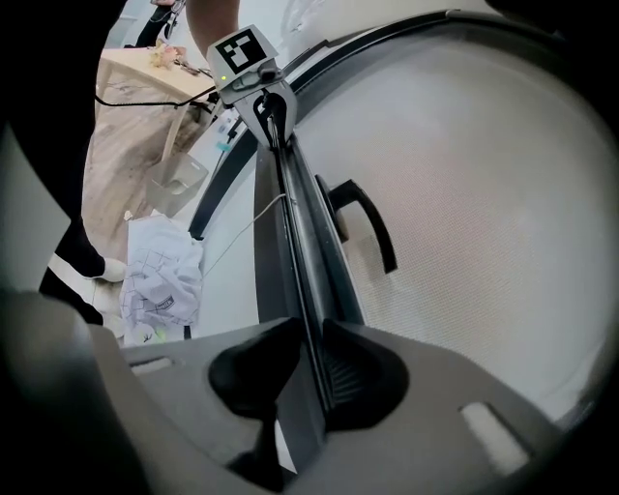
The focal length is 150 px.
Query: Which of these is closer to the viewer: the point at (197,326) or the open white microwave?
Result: can't see any open white microwave
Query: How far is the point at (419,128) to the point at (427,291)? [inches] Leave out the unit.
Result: 9.6
